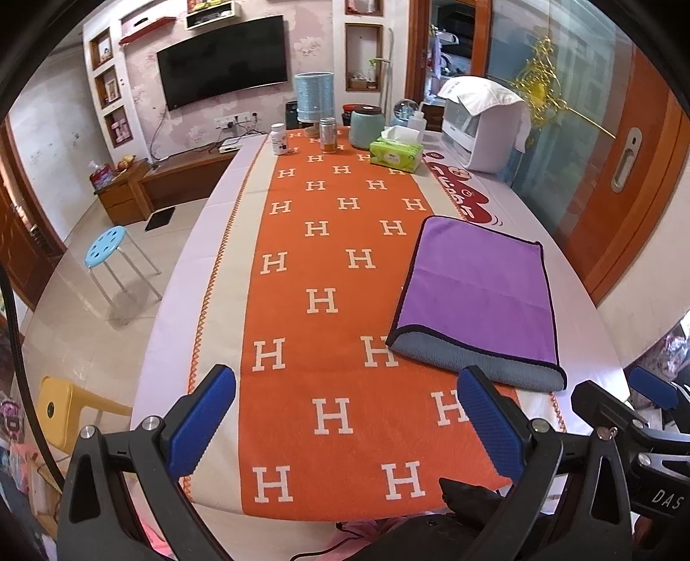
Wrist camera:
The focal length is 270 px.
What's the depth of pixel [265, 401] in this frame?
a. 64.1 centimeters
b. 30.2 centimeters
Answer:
b
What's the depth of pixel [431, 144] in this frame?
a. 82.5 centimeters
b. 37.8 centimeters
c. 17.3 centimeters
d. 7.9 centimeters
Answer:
a
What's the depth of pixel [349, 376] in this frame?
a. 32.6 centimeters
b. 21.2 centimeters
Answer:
a
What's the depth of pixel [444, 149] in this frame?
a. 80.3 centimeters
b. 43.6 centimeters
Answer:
a
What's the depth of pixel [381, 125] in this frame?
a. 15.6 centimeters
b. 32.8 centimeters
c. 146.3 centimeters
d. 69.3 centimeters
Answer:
d
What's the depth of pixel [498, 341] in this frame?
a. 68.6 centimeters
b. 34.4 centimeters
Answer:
b
